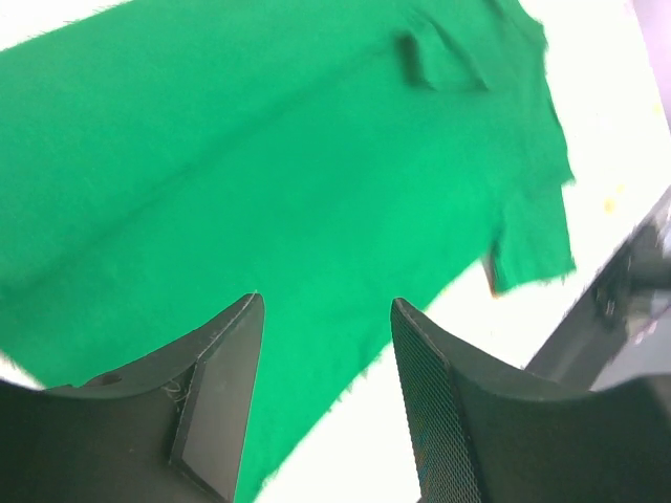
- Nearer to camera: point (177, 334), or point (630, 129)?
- point (177, 334)
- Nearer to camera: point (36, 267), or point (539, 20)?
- point (36, 267)
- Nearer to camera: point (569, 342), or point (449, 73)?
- point (449, 73)
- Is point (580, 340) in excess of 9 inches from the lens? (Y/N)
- Y
